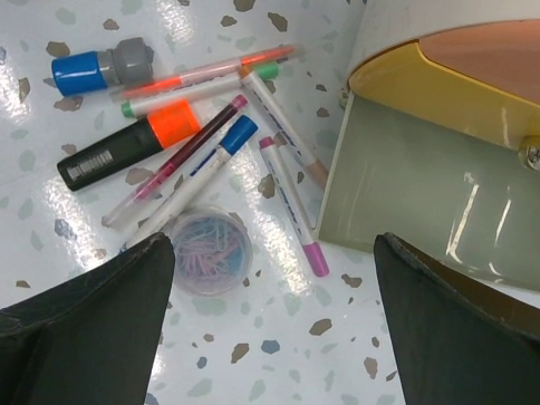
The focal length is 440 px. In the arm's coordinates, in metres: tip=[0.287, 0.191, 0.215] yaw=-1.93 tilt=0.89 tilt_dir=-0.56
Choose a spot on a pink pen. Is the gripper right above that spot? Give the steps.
Pink pen: pixel (125, 211)
Spot straight below the gripper: (221, 210)
Offset right in the picture ≈ -0.069 m
Offset up in the picture ≈ -0.001 m
Picture right, in the arm's axes = (cos(yaw), sin(yaw)) = (cos(-1.93), sin(-1.93)) = (-0.352, -0.936)
Picture up, in the arm's axes = (-sin(yaw), cos(yaw)) = (0.936, -0.352)
Move = offset right × picture right + offset up × picture up = -0.069 × (-0.352, -0.936) + (-0.001) × (0.936, -0.352) = (0.023, 0.065) m
New position = tip + move = (0.287, 0.191) + (0.023, 0.065) = (0.310, 0.256) m
Length of the move = √(0.023² + 0.065²) = 0.069 m
Lined up (within 0.02 m)? 0.069 ≥ 0.02, so no
